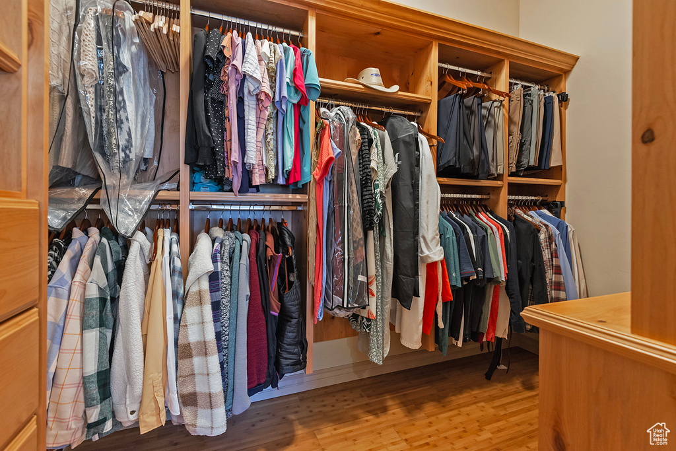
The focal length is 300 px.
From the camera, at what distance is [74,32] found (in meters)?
1.14

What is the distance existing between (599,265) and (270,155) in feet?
7.83

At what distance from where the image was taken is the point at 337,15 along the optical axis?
5.46ft

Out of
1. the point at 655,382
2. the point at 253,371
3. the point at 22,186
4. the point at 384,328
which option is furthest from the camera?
the point at 384,328

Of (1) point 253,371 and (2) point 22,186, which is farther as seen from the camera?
(1) point 253,371

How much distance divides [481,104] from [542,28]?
120 cm

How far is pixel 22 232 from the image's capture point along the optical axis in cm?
59

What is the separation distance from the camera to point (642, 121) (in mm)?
505

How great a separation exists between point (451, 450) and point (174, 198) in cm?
180

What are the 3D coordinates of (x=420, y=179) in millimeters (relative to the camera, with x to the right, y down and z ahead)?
(462, -254, 1682)

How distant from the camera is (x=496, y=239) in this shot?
1.90 m

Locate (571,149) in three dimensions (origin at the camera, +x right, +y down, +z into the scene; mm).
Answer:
(1809, -589, 2336)

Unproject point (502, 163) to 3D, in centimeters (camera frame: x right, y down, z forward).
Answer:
(112, -42, 205)

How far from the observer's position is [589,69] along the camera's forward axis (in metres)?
2.21

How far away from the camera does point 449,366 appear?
2.34 meters

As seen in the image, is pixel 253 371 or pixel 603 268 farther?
pixel 603 268

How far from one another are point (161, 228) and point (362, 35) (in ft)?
5.34

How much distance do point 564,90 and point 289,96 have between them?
88.9 inches

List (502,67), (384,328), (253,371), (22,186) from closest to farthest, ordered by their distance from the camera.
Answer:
(22,186)
(253,371)
(384,328)
(502,67)

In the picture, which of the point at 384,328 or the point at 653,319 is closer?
the point at 653,319

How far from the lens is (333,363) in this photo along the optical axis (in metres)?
2.10

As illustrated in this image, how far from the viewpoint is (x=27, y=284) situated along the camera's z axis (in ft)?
2.03

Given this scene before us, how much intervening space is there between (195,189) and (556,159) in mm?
2491
